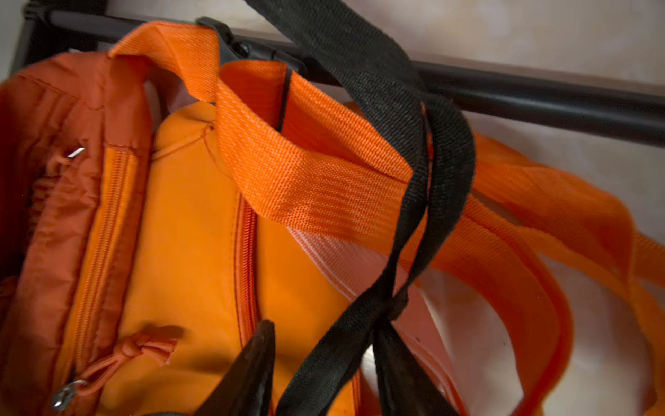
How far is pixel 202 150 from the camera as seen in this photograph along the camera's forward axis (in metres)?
0.15

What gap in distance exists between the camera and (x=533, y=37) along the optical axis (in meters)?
0.14

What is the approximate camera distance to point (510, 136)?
0.452ft

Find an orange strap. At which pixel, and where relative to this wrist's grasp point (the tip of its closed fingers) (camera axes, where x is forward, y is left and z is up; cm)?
(306, 162), offset (0.5, 1.3, 6.6)

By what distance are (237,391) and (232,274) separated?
93 mm

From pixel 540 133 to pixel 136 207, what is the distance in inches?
9.80

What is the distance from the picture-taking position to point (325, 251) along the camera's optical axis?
121 mm

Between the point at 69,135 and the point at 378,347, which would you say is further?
the point at 69,135

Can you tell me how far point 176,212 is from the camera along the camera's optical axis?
0.15 m

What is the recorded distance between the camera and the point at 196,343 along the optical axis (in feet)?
0.51

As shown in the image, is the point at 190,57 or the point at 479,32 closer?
the point at 190,57

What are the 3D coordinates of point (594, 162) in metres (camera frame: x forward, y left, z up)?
(0.129, -0.150, 0.019)

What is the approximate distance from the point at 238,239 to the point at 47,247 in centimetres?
11.1

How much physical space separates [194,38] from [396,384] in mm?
164

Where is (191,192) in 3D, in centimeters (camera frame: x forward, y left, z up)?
(14.8, 8.4, 0.4)

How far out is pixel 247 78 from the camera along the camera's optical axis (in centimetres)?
11.1

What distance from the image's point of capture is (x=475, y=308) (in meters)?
0.14

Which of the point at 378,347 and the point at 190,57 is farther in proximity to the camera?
the point at 190,57
